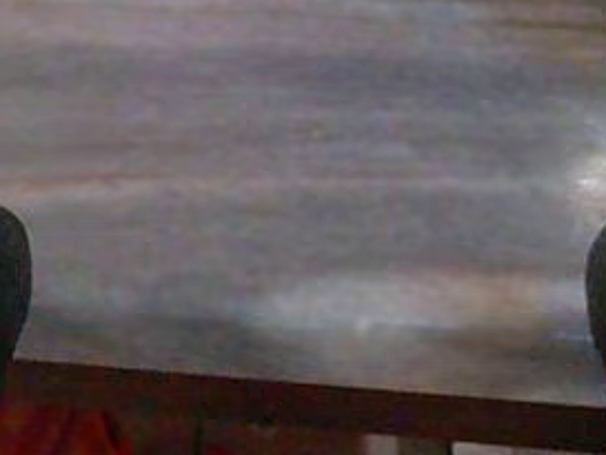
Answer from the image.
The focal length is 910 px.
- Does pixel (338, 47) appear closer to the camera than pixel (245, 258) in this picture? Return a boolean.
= False
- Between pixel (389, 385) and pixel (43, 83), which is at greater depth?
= pixel (43, 83)
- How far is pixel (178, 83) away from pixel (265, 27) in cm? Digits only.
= 2.4
